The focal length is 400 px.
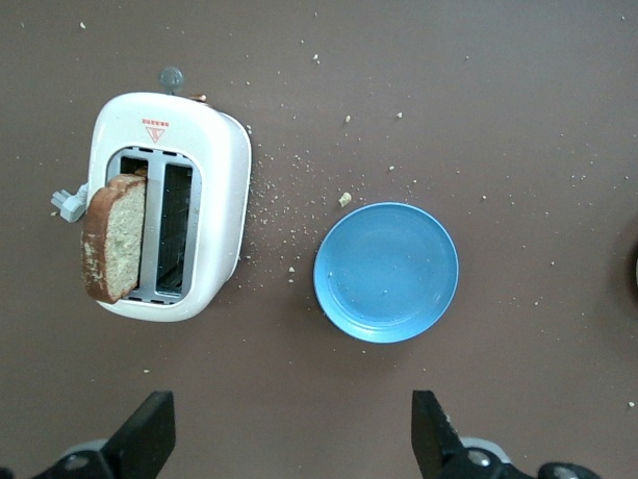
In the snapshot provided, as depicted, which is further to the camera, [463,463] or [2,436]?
[2,436]

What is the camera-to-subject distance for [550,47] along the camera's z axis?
523 mm

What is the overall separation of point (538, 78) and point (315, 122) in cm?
29.9

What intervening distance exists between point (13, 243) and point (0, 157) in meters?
0.11

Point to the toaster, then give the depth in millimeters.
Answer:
[207, 191], 378 millimeters

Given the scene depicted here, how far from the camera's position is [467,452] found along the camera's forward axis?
0.11m

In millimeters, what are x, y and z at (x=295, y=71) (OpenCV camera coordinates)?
(-30, -214, 515)

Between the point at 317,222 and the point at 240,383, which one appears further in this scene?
the point at 240,383

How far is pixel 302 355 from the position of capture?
0.59m

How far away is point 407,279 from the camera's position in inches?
22.33

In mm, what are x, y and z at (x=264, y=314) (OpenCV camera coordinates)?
(-77, 108, 574)

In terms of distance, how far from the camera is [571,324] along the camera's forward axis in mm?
597

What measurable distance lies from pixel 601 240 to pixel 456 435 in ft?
1.94

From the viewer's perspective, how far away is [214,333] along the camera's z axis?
0.58 metres

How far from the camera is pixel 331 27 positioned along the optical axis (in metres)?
0.51

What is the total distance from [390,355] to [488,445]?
8.85 inches

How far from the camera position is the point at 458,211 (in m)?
0.56

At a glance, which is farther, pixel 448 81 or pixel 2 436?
pixel 2 436
